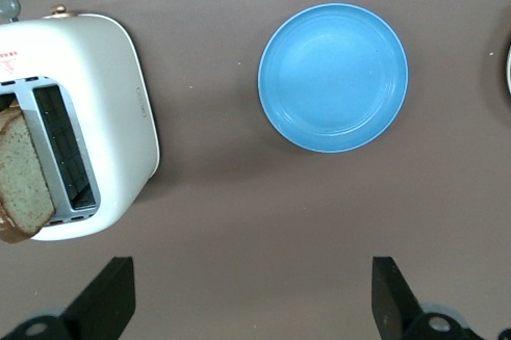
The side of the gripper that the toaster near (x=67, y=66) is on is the left.
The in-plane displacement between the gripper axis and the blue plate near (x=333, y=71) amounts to 3 inches right and 3 inches up.
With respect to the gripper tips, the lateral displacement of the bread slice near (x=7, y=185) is 9 inches left.
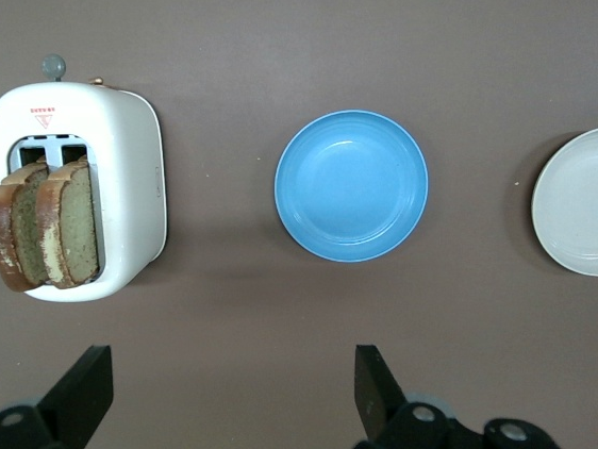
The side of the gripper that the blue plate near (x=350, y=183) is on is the right.
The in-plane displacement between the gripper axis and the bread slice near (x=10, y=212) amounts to 8 inches left and 1 inch up.
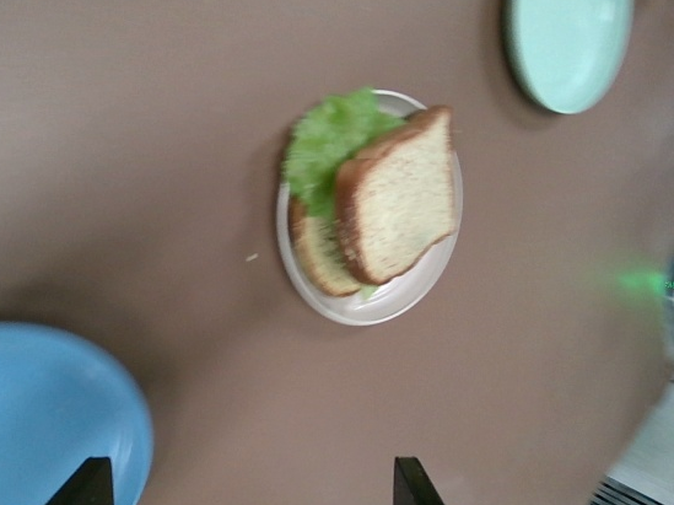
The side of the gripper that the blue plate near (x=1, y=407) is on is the left.
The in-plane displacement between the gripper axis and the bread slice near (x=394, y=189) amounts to 4 inches right and 5 inches up.
